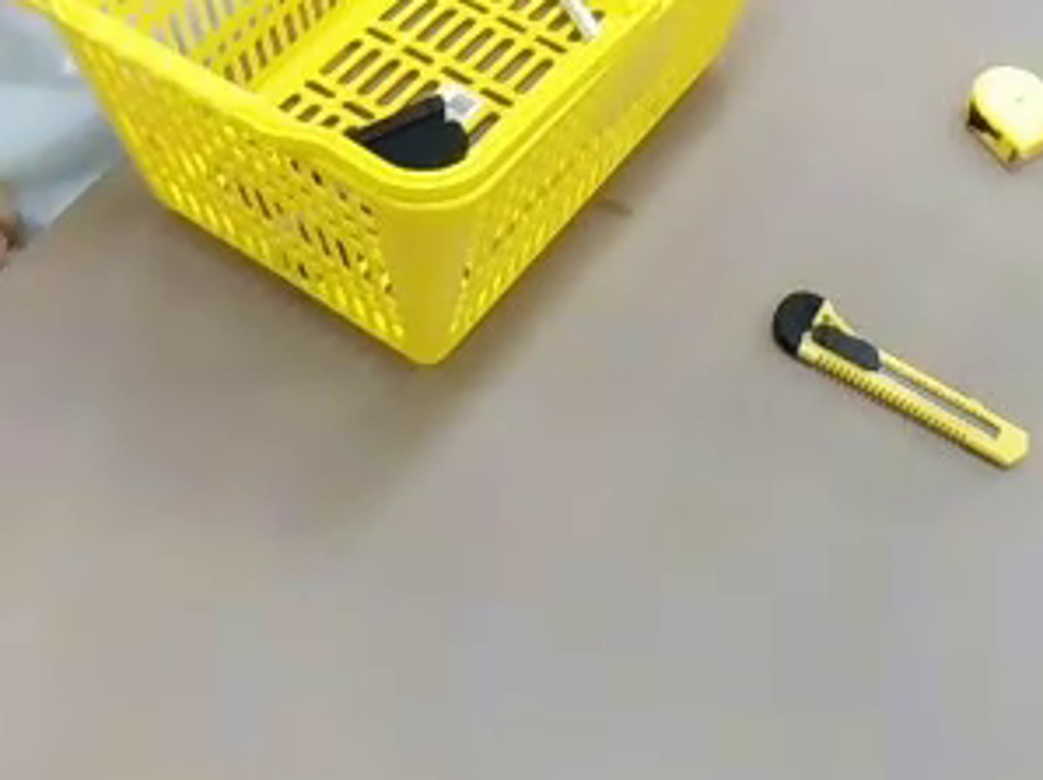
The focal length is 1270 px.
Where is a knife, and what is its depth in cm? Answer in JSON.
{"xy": [901, 376], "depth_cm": 62.2}
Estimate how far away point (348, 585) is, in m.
0.567
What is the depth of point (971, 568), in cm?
59.3
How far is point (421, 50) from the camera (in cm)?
68.3
